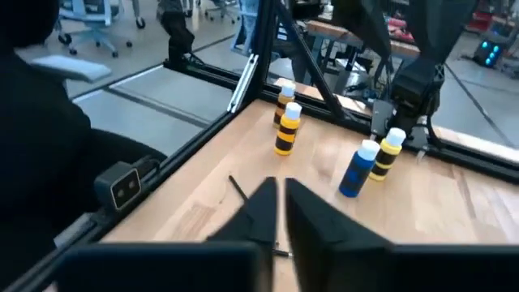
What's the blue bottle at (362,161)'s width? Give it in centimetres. 3.2 centimetres
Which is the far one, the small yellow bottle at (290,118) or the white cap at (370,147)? the small yellow bottle
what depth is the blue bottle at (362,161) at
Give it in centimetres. 39.9 centimetres
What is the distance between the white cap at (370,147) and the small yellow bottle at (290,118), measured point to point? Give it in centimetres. 13.8 centimetres
